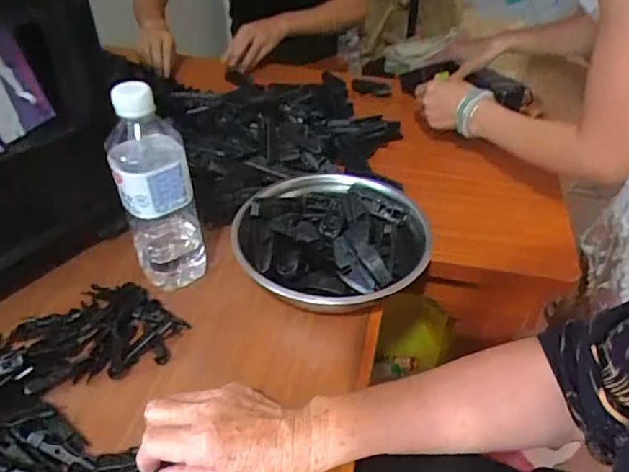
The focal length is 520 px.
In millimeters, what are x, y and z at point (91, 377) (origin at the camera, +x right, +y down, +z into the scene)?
(-198, 126, 467)

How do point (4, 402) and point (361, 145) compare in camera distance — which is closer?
point (4, 402)

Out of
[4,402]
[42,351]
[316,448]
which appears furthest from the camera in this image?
[42,351]

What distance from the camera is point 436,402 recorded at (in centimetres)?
37.8

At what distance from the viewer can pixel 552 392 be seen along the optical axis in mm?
374

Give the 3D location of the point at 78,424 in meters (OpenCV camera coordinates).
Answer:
(-0.194, 0.155, 0.433)

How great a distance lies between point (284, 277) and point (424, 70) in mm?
596

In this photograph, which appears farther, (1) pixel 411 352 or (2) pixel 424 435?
(1) pixel 411 352

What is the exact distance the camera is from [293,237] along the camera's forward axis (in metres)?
0.54

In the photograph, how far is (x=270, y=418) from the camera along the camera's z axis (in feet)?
1.25

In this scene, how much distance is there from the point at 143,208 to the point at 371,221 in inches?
9.02

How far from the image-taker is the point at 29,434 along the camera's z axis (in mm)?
403

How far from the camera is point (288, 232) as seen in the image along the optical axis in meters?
0.54

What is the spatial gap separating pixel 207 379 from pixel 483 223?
15.26 inches

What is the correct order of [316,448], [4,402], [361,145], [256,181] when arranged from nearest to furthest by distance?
[316,448]
[4,402]
[256,181]
[361,145]

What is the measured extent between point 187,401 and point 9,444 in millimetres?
137

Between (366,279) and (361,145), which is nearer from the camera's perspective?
(366,279)

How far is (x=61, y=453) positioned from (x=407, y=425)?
0.26m

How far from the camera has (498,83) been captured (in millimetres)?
856

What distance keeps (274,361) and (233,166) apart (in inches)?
10.43

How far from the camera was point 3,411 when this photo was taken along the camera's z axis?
1.373ft

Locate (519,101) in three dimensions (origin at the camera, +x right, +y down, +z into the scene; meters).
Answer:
(0.352, -0.231, 0.881)

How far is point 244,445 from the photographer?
0.36m
